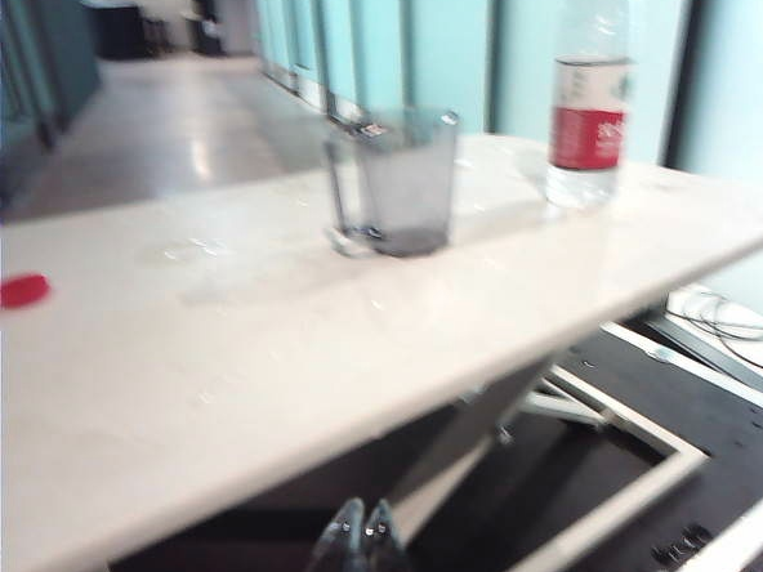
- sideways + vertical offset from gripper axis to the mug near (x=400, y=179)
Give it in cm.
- left 1.1 cm and down 5.7 cm
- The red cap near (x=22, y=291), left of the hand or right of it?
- left
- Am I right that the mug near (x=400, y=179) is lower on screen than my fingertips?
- nope
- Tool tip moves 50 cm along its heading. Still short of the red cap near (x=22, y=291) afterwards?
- nope
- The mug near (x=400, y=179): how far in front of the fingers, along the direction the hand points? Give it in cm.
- 35.1 cm
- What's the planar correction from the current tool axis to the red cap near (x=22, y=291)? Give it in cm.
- left 27.1 cm and down 11.8 cm
